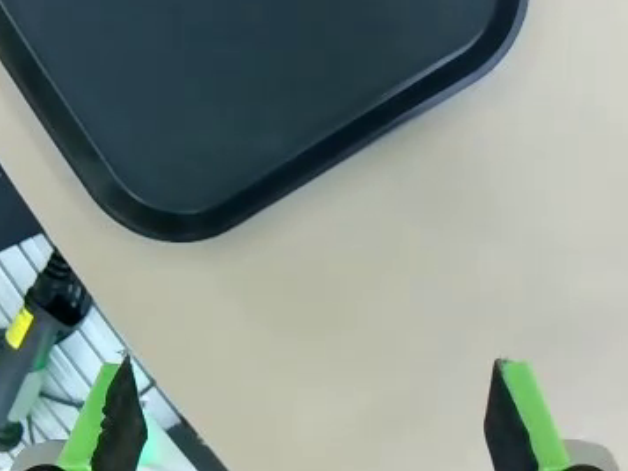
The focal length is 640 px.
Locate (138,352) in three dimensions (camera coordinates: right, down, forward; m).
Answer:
(-0.110, 0.074, 0.384)

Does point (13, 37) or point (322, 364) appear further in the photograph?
point (322, 364)

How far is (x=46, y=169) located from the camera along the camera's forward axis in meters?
0.347

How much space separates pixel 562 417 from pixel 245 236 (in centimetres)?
23.7

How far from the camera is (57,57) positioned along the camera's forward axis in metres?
0.326

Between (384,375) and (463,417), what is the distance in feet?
0.203

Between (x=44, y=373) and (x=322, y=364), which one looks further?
(x=44, y=373)

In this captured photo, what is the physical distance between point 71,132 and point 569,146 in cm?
27.7

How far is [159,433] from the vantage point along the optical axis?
1.905ft

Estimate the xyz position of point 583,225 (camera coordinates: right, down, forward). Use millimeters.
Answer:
(155, -5, 345)

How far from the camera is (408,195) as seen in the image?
34.4cm

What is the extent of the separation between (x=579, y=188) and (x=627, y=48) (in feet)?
0.275

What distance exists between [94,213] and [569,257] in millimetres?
278

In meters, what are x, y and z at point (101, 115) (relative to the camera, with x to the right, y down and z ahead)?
(-0.118, -0.066, 0.335)

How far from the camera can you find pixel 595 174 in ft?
1.097

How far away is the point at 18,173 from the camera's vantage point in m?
0.351

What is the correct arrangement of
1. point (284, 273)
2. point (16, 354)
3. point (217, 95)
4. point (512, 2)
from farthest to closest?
1. point (16, 354)
2. point (284, 273)
3. point (217, 95)
4. point (512, 2)

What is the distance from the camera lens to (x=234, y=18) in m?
0.315

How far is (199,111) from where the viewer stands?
1.091 feet

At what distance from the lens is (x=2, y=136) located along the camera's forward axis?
343 millimetres

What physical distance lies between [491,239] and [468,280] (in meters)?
0.027

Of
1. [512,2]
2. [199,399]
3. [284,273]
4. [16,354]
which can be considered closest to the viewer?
[512,2]
